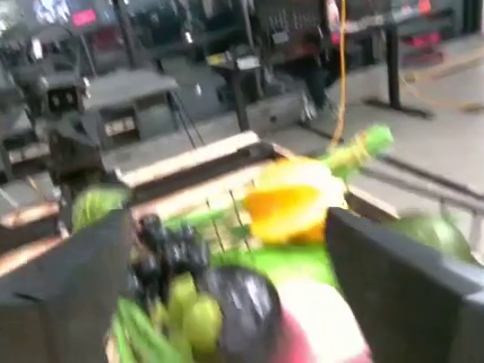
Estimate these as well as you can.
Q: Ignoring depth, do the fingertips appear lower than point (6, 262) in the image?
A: no
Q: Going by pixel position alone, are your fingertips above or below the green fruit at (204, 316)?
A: above
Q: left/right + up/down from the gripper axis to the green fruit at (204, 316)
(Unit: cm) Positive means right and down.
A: (-0.7, 8.5)
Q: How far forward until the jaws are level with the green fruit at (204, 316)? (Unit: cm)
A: 5.0
